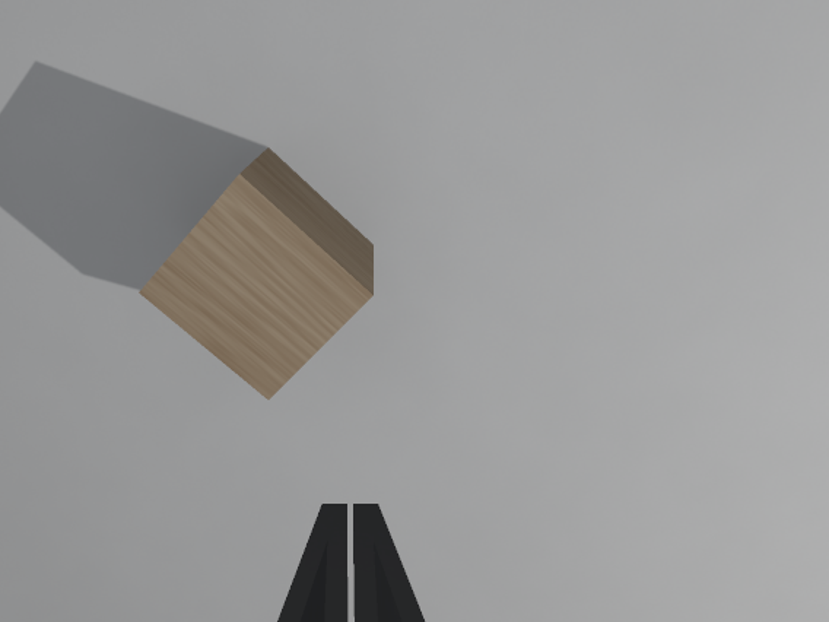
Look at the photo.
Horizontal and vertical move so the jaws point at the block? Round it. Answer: 2 centimeters left and 2 centimeters up.
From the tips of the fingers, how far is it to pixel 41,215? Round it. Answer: I'd put it at 14 centimeters.
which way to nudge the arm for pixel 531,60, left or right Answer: Pixel 531,60? right.
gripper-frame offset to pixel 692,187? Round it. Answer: 9 centimeters right, 3 centimeters up and 10 centimeters forward to get there.
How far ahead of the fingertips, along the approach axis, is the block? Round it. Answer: 6 centimeters or so.
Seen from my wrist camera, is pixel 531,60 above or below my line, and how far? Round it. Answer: Moving 6 centimeters up aligns it.
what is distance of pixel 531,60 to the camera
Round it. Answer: About 18 centimeters from the camera.
